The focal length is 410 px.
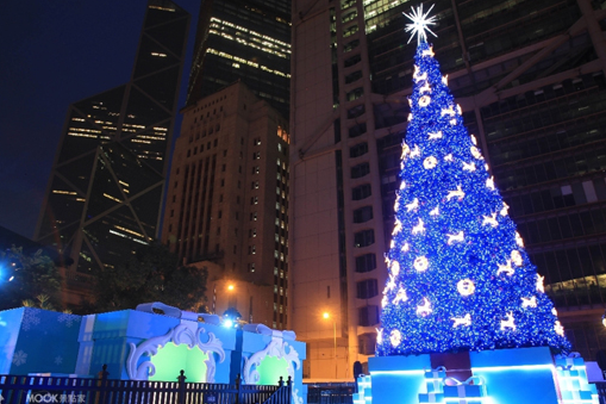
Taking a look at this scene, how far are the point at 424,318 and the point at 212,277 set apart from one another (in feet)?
194

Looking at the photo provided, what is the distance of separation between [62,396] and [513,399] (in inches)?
434

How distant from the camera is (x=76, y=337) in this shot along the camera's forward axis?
13.5 m

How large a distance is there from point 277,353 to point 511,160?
39437 millimetres

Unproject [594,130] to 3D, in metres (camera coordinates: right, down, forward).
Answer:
(30.48, -7.43, 42.94)

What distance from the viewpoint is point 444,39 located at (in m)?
54.7

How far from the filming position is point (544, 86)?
47.1 m

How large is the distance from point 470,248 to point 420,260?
1599 millimetres

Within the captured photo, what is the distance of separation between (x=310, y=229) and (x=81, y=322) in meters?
42.3

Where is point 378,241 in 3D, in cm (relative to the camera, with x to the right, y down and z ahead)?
(895, 472, 4848)

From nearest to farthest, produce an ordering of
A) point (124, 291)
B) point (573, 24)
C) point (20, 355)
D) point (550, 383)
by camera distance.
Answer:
point (550, 383)
point (20, 355)
point (124, 291)
point (573, 24)

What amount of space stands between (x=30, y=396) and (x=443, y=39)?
58782mm

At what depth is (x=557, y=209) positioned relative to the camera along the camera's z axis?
41949mm

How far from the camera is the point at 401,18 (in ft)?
193

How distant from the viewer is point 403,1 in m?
60.3

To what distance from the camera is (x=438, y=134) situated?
49.8ft

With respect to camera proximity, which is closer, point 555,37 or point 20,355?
point 20,355

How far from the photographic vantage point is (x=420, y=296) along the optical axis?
43.1 feet

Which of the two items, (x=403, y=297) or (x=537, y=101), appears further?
(x=537, y=101)

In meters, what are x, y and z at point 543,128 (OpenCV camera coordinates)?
(26.69, -8.15, 45.58)

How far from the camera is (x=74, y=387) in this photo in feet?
23.9

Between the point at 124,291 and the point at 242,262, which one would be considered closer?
the point at 124,291

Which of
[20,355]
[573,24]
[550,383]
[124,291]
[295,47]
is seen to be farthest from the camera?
[295,47]
